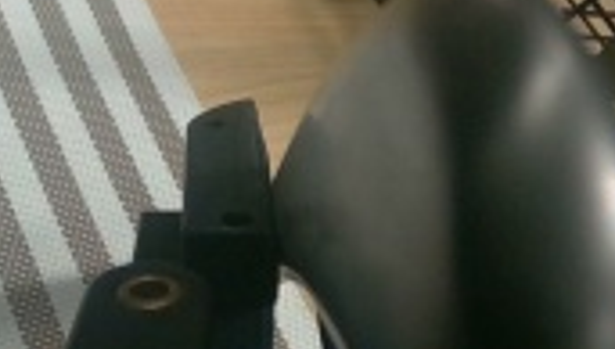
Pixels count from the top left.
the spot at (181,66) camera range = 281 mm
the spot at (66,304) compared to the spot at (95,120), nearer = The spot at (66,304)
the spot at (95,120) → the spot at (131,102) length = 17 mm
z offset the spot at (303,62) from the spot at (206,178) = 229 mm
the spot at (131,102) depth = 258 mm
range the spot at (206,178) to the spot at (181,66) = 193 mm
the spot at (303,62) distance from the spot at (66,304) = 157 mm
